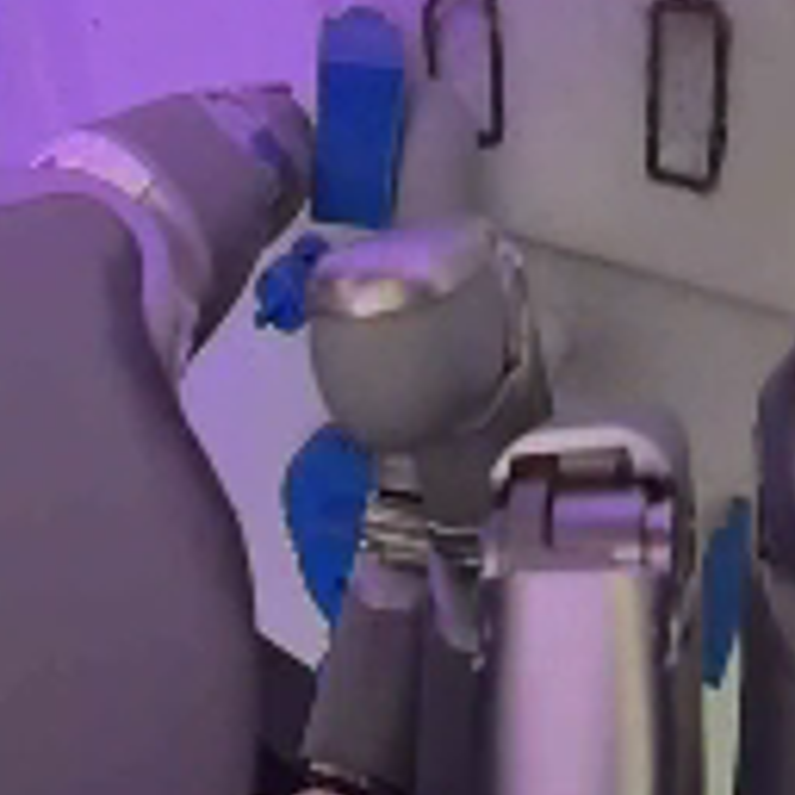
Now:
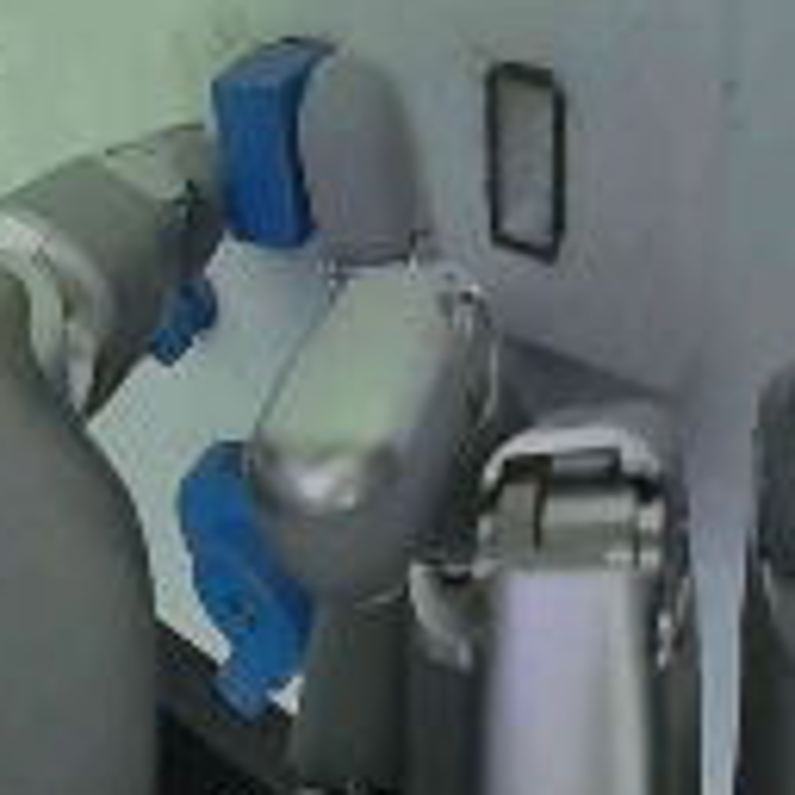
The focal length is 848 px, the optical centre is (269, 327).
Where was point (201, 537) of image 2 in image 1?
[307, 521]
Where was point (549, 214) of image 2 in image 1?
[707, 144]
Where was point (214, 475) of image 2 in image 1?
[322, 456]
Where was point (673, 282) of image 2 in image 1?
out of view
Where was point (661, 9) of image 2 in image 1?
out of view
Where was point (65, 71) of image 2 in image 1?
[193, 38]
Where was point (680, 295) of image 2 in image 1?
out of view
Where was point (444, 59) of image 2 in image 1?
out of view
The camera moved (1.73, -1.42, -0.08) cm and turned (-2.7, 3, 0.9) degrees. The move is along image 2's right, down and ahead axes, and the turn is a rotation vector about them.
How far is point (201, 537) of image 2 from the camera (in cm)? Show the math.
Match in image 1: (307, 521)
Lens distortion: too large to triangulate
Depth by eye ≈ 20.6 cm
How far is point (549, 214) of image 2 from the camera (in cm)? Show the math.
Match in image 1: (707, 144)
Lens distortion: too large to triangulate
Depth by eye ≈ 11.1 cm
